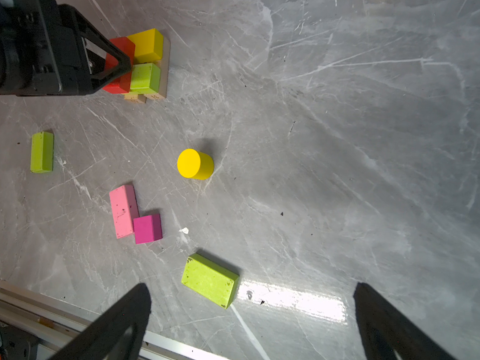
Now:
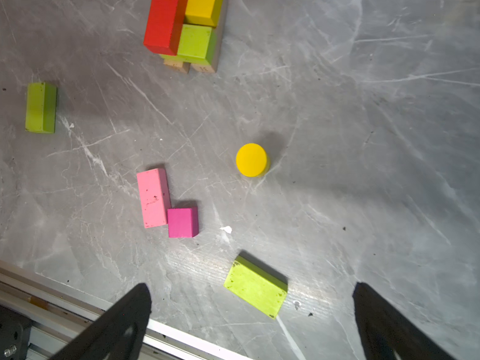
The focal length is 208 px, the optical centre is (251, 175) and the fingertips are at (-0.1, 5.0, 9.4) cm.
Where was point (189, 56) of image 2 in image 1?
[138, 89]
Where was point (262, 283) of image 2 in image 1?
[212, 274]
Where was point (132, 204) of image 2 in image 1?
[110, 220]
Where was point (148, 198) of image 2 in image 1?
[118, 212]
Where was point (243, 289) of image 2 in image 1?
[197, 283]
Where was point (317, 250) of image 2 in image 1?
[261, 238]
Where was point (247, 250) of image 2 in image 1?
[202, 247]
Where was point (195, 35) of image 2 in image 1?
[141, 71]
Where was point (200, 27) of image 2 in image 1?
[145, 64]
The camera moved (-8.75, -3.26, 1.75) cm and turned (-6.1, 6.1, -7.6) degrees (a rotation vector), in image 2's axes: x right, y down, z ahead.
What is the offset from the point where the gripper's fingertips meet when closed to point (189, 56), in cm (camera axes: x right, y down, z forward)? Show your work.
Same point in image 1: (138, 89)
Lens distortion: small
Without the rotation = (138, 89) rotated by (6.1, -6.1, 7.6) degrees = (116, 37)
Disparity in x = 116 - 189 = -73 px
Pixels from centre = 116 - 251 = -135 px
Depth = (focal length × move right - pixels from centre × move ahead) / disparity = (208 × (-8.75) - (-135) × 1.75) / (-73) = (-1820 - (-236.25)) / (-73) = -1583.75 / (-73) = 21.7 cm
Right of the camera ≈ -6.4 cm
Down from the camera ≈ -11.7 cm
Offset = (right, down, depth) - fingertips = (-6.4, -11.7, 21.7) - (-0.1, 5.0, 9.4) = (-6.3, -16.7, 12.3) cm
If I closed now, would that point be between the fingertips? no
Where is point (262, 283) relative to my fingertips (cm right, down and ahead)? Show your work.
Same point in image 1: (212, 274)
Lens distortion: small
Without the rotation = (212, 274) rotated by (6.1, -6.1, 7.6) degrees = (179, 243)
Disparity in x = 179 - 262 = -83 px
Pixels from centre = 179 - 251 = -72 px
Depth = (focal length × move right - pixels from centre × move ahead) / disparity = (208 × (-8.75) - (-72) × 1.75) / (-83) = (-1820 - (-126)) / (-83) = -1694 / (-83) = 20.4 cm
Right of the camera ≈ 1.0 cm
Down from the camera ≈ 9.9 cm
Offset = (right, down, depth) - fingertips = (1.0, 9.9, 20.4) - (-0.1, 5.0, 9.4) = (1.1, 4.9, 11.0) cm
If I closed now, would that point be between the fingertips? no
